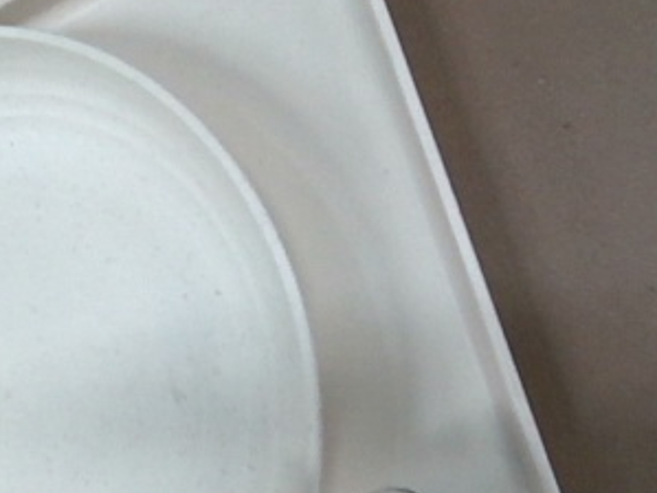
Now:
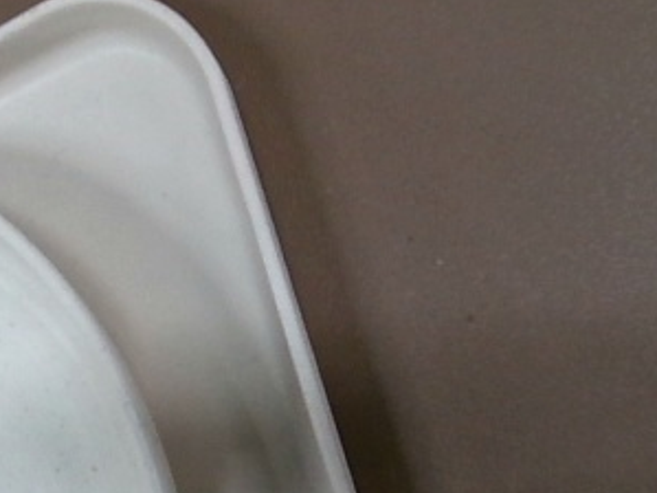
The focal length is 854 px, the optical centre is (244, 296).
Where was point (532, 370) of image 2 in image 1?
[620, 164]
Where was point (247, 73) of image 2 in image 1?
out of view
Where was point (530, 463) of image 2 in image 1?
[619, 238]
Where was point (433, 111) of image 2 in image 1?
out of view
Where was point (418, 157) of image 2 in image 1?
out of view
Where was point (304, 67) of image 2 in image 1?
out of view
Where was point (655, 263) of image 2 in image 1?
out of view
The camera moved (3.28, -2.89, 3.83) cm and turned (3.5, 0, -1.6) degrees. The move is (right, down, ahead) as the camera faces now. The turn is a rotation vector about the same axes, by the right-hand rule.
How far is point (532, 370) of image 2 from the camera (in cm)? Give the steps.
Same point in image 1: (620, 164)
Lens distortion: small
Without the rotation = (620, 164) rotated by (-3.5, 0, 1.6) degrees = (620, 227)
Shift in y = 227 - 370 = -143 px
Pixels from centre = 227 - 296 = -69 px
Depth = (focal length · move down - pixels from centre · move ahead) / shift = (854 · (-2.89) - (-69) · 3.83) / (-143) = (-2468.06 - (-264.27)) / (-143) = -2203.79 / (-143) = 15.4 cm
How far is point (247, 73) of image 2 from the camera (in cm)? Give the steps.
Same point in image 1: out of view, so can't triangulate
Depth by eye ≈ 17.6 cm
